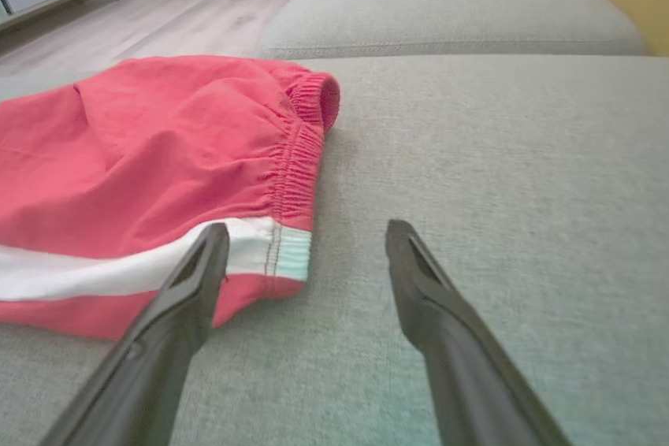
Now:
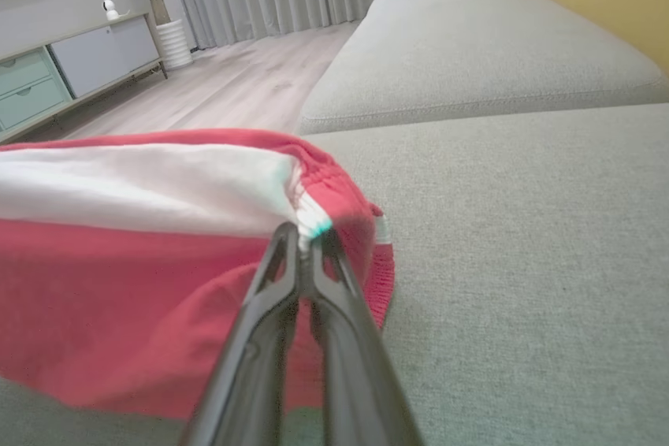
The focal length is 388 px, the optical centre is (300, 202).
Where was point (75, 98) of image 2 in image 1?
[11, 14]
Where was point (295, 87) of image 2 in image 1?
[259, 21]
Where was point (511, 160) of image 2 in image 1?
[482, 97]
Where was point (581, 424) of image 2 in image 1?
[541, 381]
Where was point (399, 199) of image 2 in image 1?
[358, 130]
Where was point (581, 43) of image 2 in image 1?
out of view
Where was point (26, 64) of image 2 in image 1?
out of view
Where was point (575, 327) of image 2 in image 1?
[541, 275]
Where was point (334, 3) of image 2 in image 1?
out of view
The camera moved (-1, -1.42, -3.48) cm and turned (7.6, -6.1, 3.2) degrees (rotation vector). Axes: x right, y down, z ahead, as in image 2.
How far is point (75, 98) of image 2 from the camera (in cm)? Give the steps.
Match in image 1: (11, 14)
Lens distortion: too large to triangulate
Estimated depth ≈ 228.5 cm
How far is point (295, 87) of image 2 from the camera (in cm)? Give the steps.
Match in image 1: (259, 21)
Lens distortion: small
Corrected for the turn = (259, 21) rotated by (-7.6, 6.1, -3.2) degrees = (293, 83)
Parallax in y = 83 − 87 = -4 px, too small to triangulate
Estimated depth ≈ 205.6 cm
